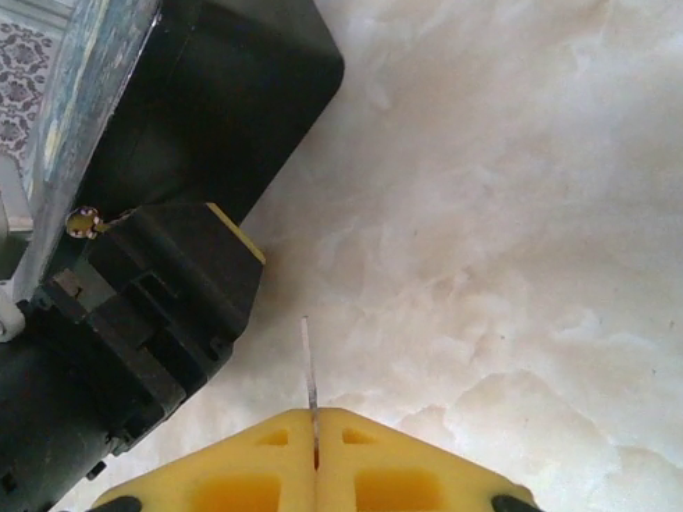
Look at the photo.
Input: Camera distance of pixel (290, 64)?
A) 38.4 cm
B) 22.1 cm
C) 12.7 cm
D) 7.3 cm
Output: B) 22.1 cm
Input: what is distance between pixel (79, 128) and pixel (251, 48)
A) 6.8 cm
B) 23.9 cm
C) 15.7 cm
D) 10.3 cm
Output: D) 10.3 cm
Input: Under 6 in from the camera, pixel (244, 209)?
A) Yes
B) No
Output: B) No
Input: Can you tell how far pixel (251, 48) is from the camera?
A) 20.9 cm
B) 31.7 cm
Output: A) 20.9 cm
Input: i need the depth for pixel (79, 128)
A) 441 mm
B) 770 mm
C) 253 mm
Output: C) 253 mm
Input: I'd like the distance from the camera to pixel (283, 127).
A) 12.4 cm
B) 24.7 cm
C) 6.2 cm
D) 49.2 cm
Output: B) 24.7 cm
